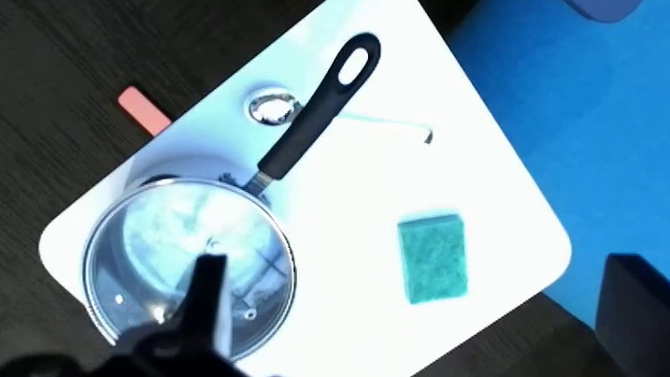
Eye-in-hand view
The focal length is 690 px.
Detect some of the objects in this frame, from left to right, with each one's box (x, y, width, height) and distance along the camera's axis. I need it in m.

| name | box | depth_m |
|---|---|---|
| saucepan with black handle | [81, 33, 300, 327] | 0.593 |
| silver spoon | [245, 86, 189, 58] | 0.588 |
| green sponge | [398, 213, 70, 92] | 0.659 |

